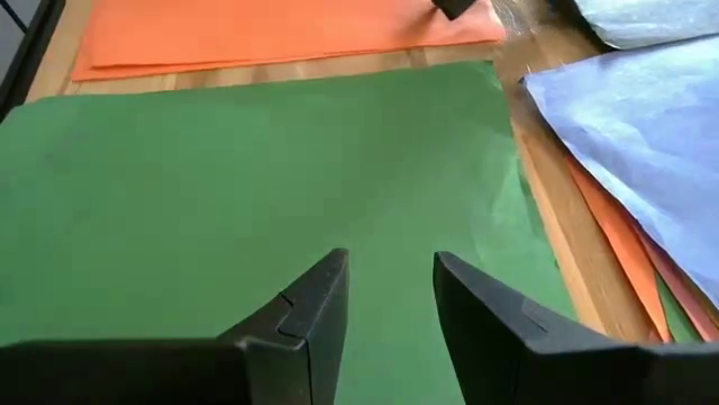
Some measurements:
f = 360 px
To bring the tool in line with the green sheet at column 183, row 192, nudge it left.
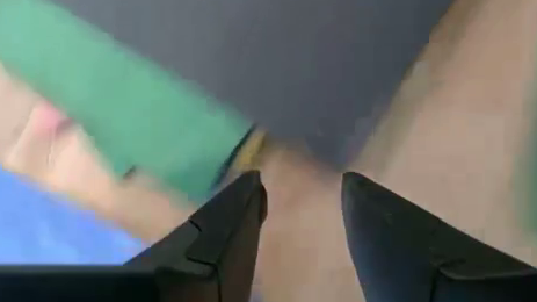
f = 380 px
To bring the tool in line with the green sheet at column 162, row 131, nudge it left.
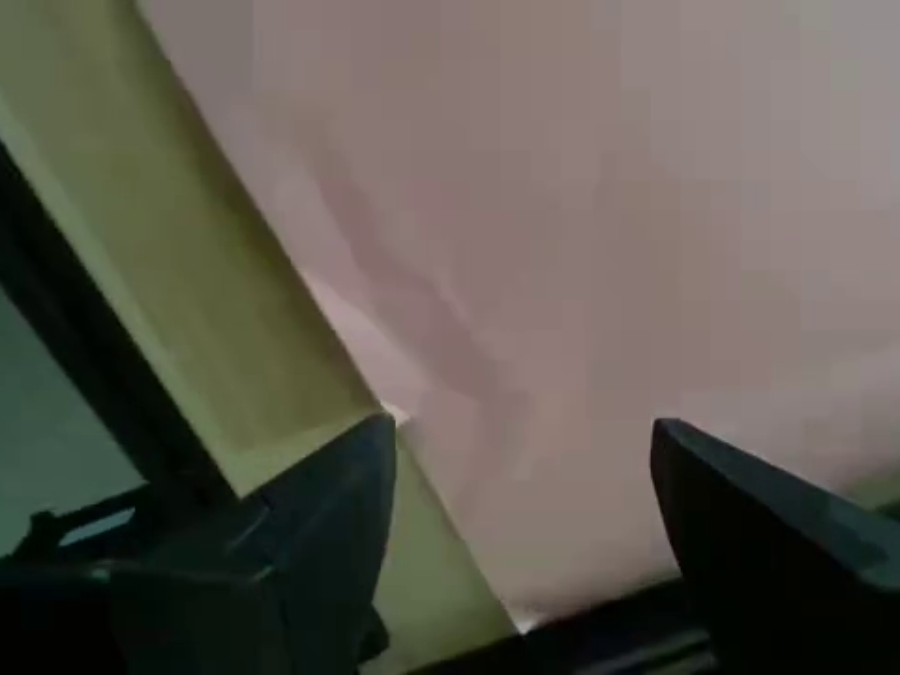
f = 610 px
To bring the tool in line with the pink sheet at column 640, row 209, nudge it right.
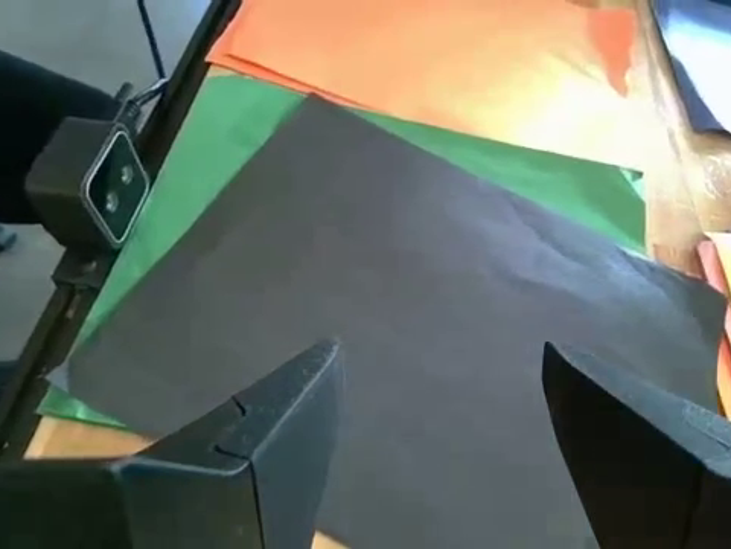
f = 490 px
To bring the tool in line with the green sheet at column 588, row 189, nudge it right.
